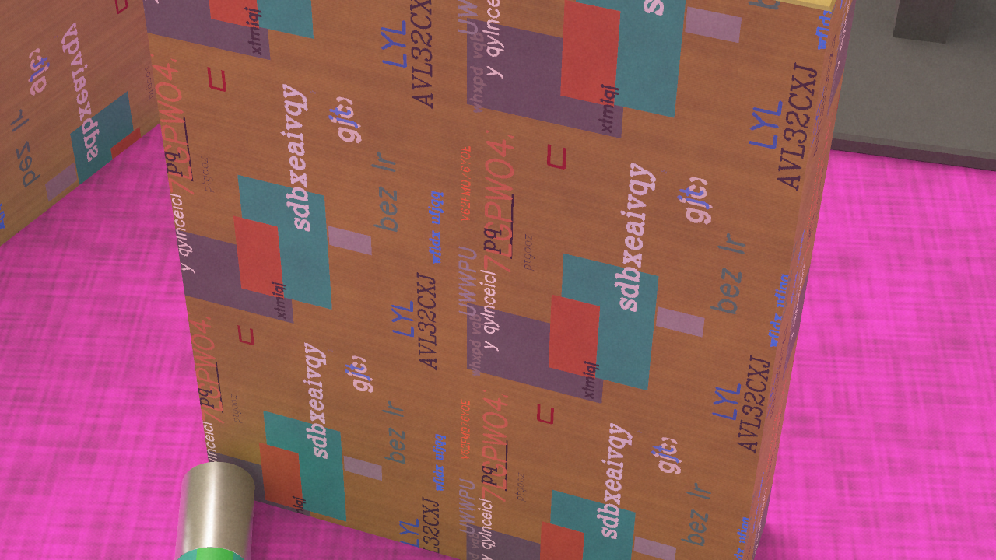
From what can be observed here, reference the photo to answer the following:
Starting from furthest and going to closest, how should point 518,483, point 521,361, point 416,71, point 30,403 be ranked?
point 30,403 → point 518,483 → point 521,361 → point 416,71

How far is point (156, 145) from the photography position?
81.7 centimetres

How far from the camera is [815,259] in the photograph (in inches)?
30.13

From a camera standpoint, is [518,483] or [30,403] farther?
[30,403]

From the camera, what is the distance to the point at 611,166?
1.652ft

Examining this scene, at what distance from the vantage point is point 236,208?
56.6 cm

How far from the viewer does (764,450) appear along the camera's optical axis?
22.60 inches

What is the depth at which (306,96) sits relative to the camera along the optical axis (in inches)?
20.69

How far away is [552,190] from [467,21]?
58 mm

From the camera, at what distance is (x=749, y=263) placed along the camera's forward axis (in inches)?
20.06

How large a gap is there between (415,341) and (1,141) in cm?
25.1

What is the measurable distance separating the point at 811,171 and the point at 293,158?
0.15m

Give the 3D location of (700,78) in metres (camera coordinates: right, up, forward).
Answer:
(0.053, 0.053, 0.474)

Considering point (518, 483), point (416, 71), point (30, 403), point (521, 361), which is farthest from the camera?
point (30, 403)

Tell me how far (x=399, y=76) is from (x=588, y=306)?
0.299 feet

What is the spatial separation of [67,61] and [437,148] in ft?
0.95

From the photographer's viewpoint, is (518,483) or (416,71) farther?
(518,483)

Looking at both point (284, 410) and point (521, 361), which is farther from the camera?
point (284, 410)

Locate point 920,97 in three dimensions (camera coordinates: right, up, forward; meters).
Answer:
(0.194, 0.084, 0.834)

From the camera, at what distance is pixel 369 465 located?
2.056 feet

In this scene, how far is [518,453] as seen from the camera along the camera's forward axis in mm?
596

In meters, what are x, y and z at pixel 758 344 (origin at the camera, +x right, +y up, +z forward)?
(0.076, -0.019, 0.528)

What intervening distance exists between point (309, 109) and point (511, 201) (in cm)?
6.5
